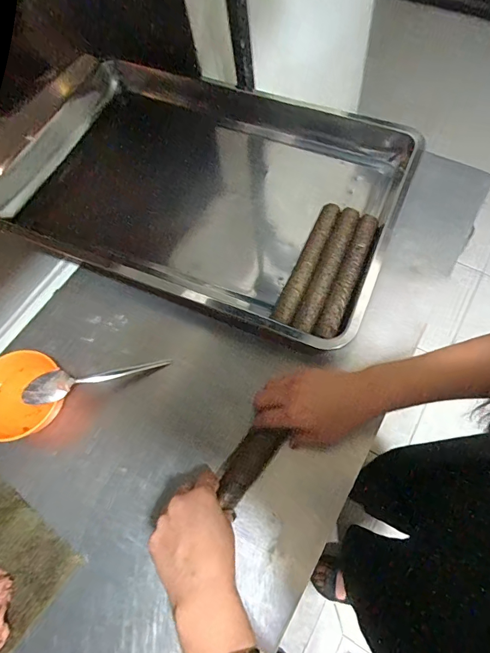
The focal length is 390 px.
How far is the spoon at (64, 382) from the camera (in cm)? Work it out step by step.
Edges: (25, 404), (168, 360)
Real span across the view: about 18.6 cm
Span in pixels = sqrt((168 - 25)^2 + (404 - 360)^2) = 150 px
Depth = focal length * real span / span in pixels = 390 * 18.6 / 150 = 48.4 cm
